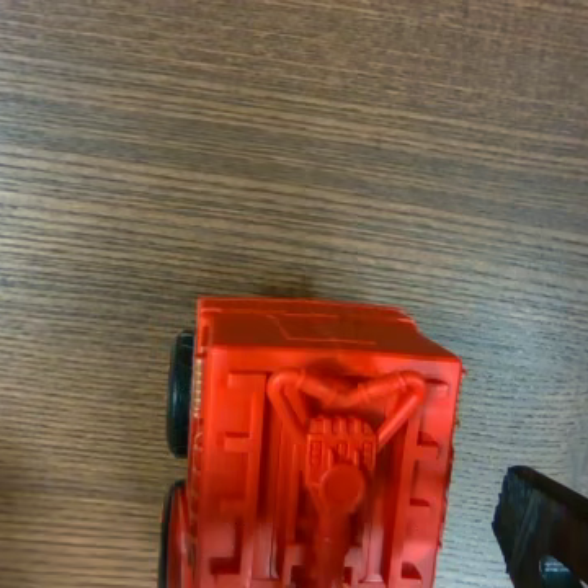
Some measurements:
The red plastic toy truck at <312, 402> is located 2.2 centimeters from the end effector's fingertips.
